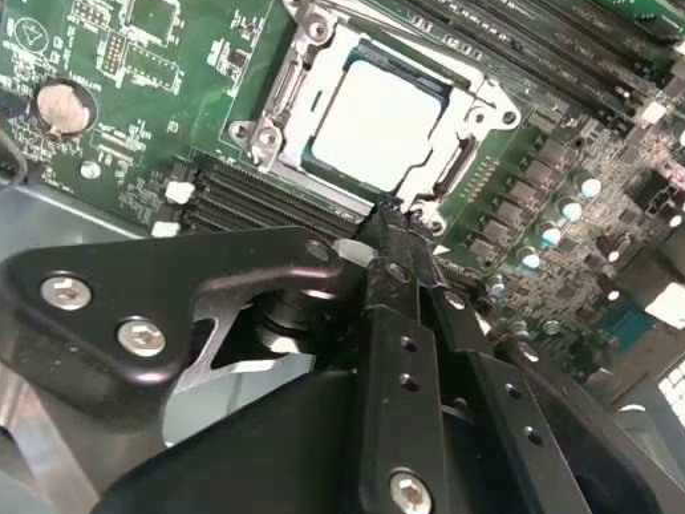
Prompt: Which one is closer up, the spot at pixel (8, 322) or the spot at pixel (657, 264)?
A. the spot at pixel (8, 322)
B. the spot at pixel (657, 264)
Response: A. the spot at pixel (8, 322)

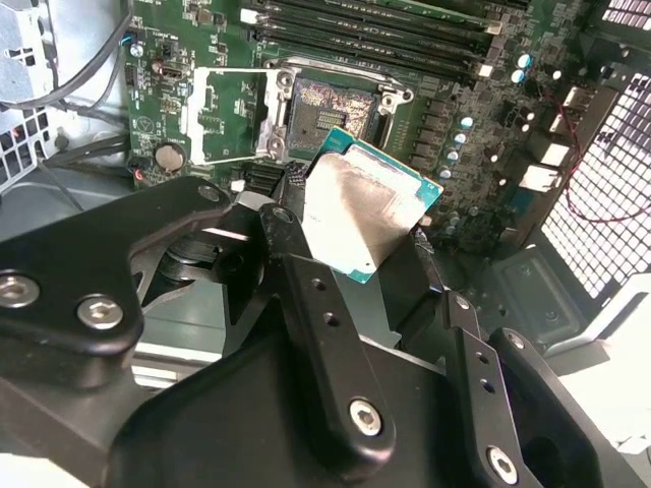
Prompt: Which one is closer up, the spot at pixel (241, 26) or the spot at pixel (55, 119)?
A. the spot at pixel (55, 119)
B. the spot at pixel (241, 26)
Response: B. the spot at pixel (241, 26)

